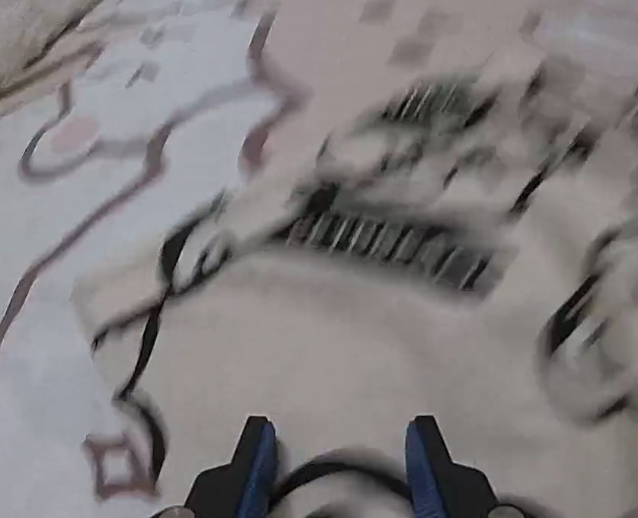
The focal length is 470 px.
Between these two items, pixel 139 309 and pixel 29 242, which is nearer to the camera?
pixel 139 309

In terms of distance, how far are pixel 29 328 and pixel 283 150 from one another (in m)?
0.147

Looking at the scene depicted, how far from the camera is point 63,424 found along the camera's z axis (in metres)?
0.145

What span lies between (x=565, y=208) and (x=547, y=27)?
0.712 ft

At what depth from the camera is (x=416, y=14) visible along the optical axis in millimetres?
324

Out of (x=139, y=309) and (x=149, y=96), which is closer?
(x=139, y=309)

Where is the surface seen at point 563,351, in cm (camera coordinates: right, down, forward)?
(7.9, 2.8, 13.5)

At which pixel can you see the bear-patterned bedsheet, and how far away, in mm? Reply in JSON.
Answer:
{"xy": [38, 263], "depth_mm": 208}

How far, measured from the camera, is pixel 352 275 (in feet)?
0.553

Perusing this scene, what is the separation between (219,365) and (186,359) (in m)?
0.014

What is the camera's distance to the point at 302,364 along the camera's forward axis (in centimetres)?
14.8

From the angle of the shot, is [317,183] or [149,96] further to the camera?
[149,96]

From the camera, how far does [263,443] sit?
0.343 ft

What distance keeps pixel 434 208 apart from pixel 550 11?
280 mm

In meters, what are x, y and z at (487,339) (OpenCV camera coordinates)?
(0.055, 0.025, 0.143)

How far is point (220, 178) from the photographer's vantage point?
0.725 feet

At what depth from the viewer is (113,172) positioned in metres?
0.247

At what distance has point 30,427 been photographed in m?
0.146
